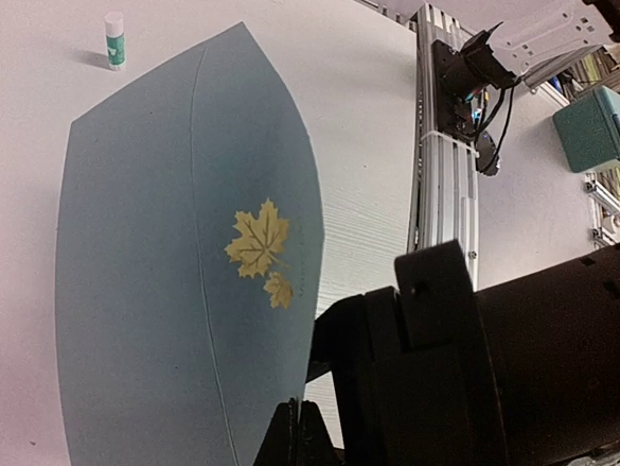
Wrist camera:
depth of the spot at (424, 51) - 54.8 cm
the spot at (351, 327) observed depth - 9.2 cm
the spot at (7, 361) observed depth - 24.5 cm
